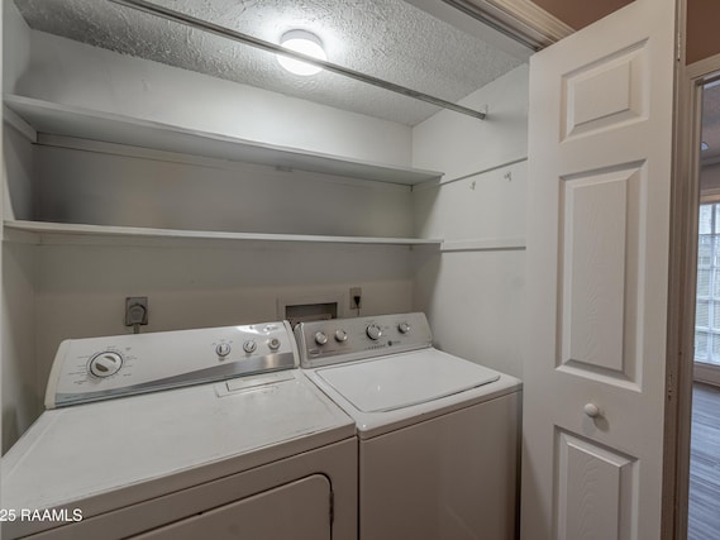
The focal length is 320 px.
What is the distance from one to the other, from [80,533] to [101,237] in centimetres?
112

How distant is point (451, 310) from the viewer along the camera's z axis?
1867 mm

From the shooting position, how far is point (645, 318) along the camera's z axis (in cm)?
88

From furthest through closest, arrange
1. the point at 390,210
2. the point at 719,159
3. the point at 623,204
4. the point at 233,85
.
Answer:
the point at 719,159 > the point at 390,210 > the point at 233,85 > the point at 623,204

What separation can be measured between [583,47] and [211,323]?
6.15 feet

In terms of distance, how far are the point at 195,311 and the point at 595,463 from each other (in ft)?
5.68

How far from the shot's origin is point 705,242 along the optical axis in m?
3.52

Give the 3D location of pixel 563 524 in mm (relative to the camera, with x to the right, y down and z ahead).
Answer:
(728, 907, 1102)

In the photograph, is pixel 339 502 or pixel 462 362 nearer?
pixel 339 502

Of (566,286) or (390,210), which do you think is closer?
(566,286)

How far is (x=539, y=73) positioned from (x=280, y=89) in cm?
126

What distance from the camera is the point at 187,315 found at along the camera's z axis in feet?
5.18

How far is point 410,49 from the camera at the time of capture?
140cm

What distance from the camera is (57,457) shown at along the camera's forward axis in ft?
2.76

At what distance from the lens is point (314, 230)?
189cm

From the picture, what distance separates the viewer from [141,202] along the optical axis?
1508 mm

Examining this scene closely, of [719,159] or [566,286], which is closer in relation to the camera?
[566,286]

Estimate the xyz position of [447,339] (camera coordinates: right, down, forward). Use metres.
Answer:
(0.53, 0.42, 1.90)

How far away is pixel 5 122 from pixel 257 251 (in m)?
0.96

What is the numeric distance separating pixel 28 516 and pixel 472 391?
1226 mm

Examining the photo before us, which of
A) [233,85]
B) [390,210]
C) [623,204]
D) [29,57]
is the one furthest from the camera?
[390,210]

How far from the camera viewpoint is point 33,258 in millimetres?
1312

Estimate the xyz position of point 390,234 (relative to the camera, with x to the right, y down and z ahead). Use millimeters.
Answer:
(210, -238, 2143)
